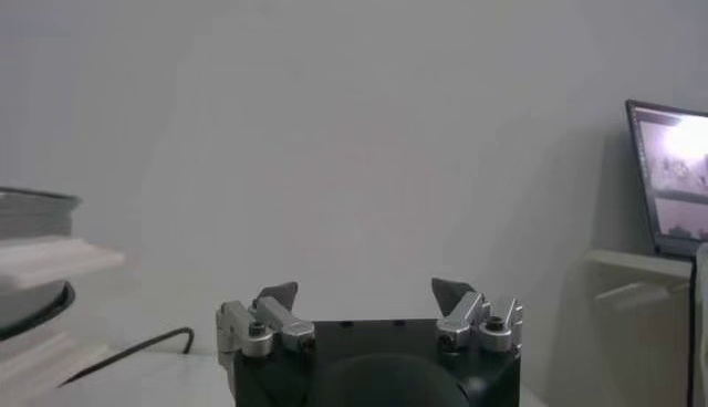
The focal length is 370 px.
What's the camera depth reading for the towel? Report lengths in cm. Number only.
not in this picture
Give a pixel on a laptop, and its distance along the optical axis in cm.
column 667, row 177, 55.5 cm
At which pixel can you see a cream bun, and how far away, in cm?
not found
